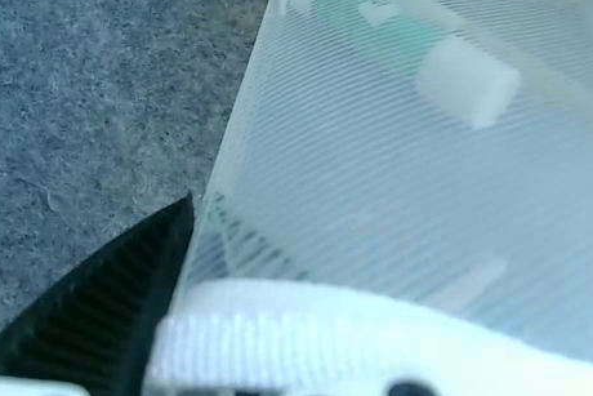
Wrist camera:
Q1. how wide would u say the small white eraser located at (469,85) is
Options: 2.7 in | 1.1 in | 1.7 in
A1. 1.7 in

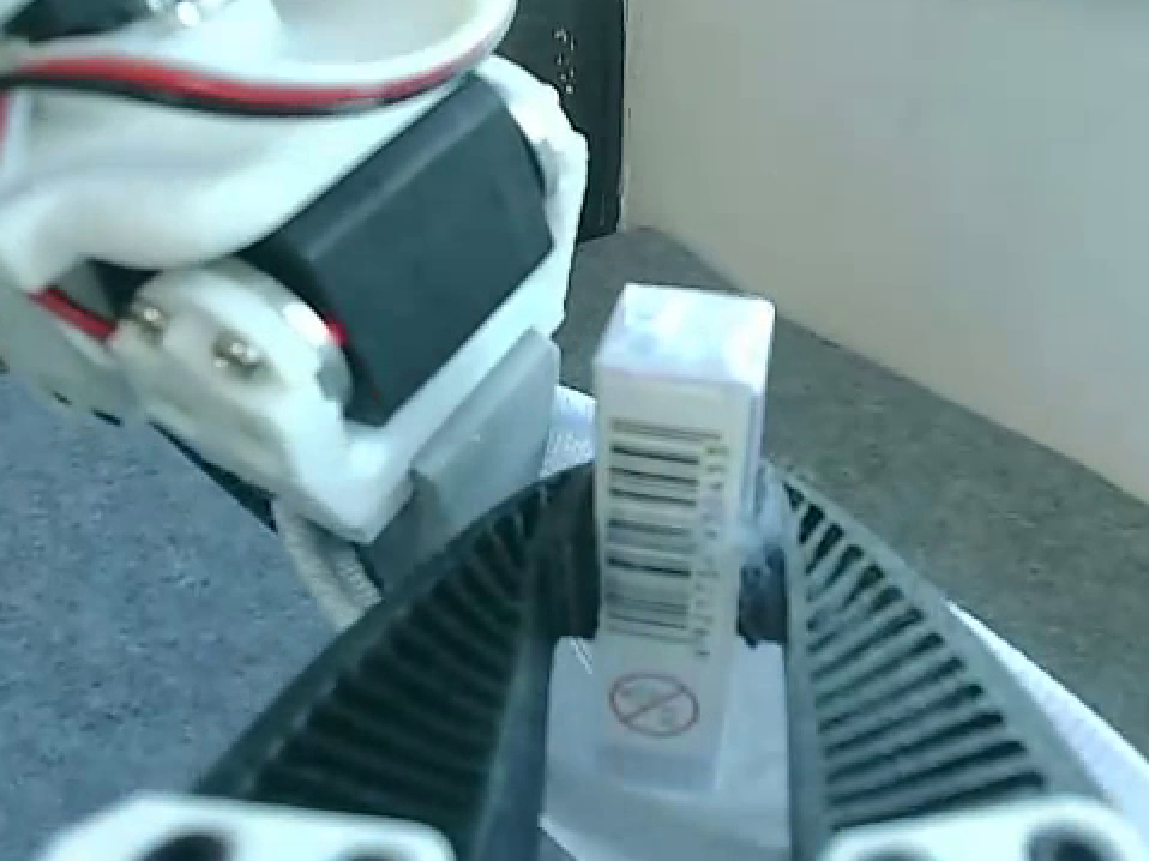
Q2. how wide would u say the white barcoded block located at (682,368) is
A2. 0.6 in.

